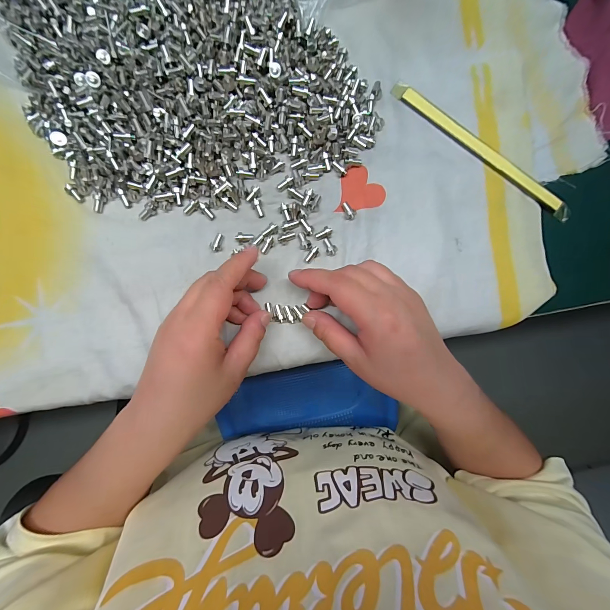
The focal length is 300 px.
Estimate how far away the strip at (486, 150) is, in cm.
27.3
